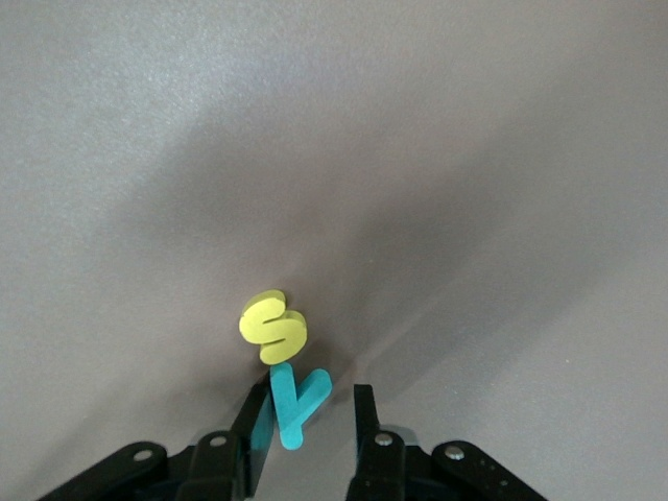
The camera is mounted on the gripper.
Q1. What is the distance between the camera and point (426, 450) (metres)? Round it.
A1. It's roughly 0.17 m from the lens.

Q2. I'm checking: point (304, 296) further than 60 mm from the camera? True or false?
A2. true

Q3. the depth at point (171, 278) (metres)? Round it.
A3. Somewhere near 0.14 m.

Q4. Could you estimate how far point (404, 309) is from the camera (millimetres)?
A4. Somewhere near 154 mm.

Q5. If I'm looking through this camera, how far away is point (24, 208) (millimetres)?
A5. Approximately 126 mm.

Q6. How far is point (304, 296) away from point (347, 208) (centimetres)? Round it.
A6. About 4 cm apart.

